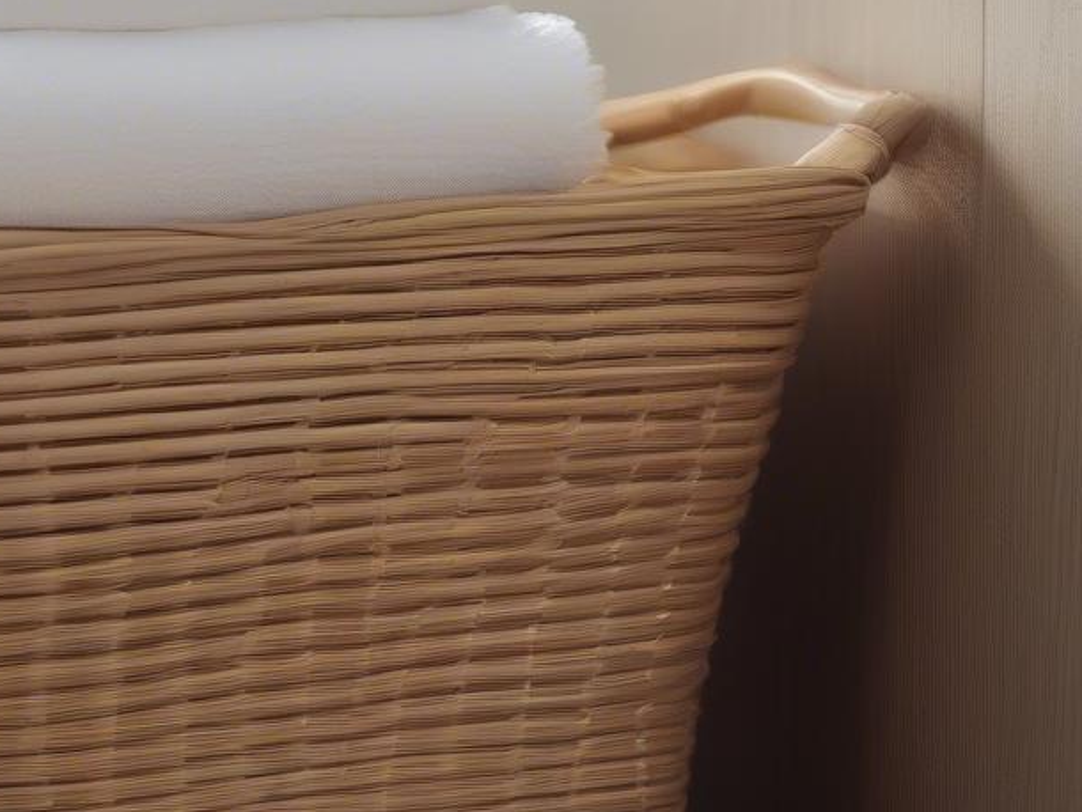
Let me know the depth of the stack of folded towels.
1: 1.021 meters
2: 1.829 meters
3: 3.279 meters
1
How far apart, point to point, are the stack of folded towels located at (43, 23) and the basket handle located at (777, 98)?
1: 0.096 meters
2: 0.260 meters
3: 0.158 meters
4: 0.058 meters
2
